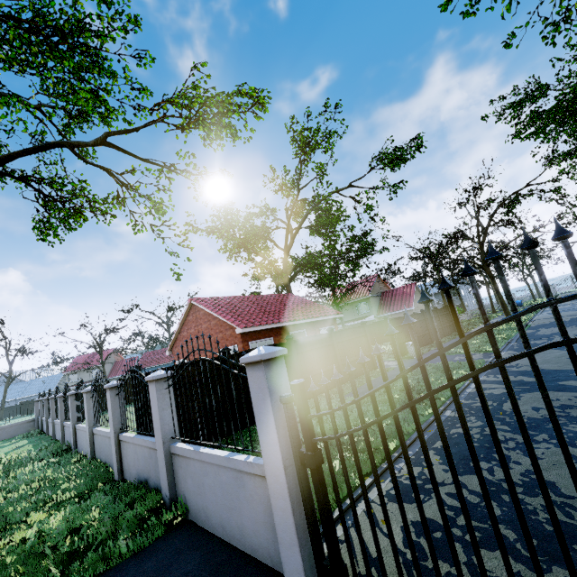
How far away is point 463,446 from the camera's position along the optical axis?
5.32 metres

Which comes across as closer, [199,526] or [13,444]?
[199,526]

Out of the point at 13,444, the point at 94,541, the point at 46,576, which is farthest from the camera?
the point at 13,444

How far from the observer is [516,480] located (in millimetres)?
4023

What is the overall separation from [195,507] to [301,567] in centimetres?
263

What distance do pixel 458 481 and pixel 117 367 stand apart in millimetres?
73965

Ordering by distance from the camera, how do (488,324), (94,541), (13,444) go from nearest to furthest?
1. (488,324)
2. (94,541)
3. (13,444)

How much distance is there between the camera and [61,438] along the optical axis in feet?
45.5

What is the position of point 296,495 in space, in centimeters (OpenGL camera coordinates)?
(8, -226, -315)

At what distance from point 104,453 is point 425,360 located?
10486 mm

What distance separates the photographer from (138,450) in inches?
264

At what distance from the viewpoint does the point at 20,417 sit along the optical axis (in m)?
48.2

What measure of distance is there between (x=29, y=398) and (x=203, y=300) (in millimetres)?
66815

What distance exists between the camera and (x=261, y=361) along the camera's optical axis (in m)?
3.36

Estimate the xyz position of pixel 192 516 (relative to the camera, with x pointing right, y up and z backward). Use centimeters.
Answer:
(-163, -387, -490)

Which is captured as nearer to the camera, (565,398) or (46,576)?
(46,576)

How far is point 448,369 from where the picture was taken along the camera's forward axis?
6.82 feet

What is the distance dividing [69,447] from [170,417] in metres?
10.2

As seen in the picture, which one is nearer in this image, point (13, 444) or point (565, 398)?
point (565, 398)

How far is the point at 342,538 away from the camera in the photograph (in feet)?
12.1

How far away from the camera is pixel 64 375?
65.1 meters

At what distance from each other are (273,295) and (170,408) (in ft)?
69.4

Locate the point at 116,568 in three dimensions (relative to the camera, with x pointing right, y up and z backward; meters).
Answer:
(-2.45, -4.00, -4.12)
